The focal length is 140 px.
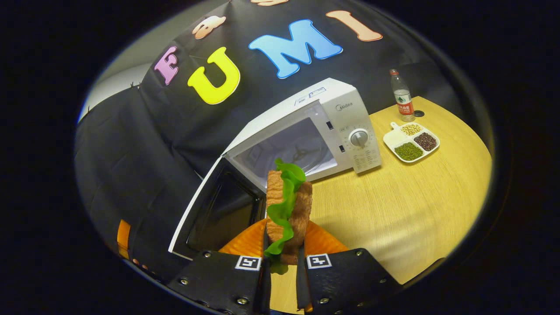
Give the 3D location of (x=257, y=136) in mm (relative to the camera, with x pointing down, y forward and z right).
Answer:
(-68, 334, -60)

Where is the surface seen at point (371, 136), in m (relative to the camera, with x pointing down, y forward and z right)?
(-0.061, 0.260, 0.197)

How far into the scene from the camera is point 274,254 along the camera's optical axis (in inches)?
3.35

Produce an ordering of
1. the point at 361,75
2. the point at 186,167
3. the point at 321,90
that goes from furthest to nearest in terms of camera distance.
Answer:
1. the point at 186,167
2. the point at 361,75
3. the point at 321,90

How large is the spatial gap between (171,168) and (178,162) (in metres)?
0.105

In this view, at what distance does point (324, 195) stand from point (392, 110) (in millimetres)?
512

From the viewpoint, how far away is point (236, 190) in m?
0.378

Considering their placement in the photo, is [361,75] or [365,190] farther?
[361,75]

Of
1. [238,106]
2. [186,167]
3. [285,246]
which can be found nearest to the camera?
[285,246]

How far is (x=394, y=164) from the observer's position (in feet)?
0.933

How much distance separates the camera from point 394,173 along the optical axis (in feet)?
0.877

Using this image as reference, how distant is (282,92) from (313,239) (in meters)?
0.634

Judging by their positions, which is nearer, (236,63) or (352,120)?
(352,120)

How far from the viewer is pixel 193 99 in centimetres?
62.6

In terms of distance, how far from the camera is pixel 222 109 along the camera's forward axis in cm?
65.2

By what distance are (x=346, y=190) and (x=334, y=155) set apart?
11.0 centimetres

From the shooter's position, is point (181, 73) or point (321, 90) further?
point (181, 73)

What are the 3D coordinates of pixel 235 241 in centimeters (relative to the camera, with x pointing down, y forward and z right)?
(7.3, 9.1, -3.7)

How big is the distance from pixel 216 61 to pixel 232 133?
47.8 cm

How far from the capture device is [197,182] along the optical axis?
2.947 ft

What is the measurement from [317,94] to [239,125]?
19.98 inches

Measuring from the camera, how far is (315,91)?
12.91 inches

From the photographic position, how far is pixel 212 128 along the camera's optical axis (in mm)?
722
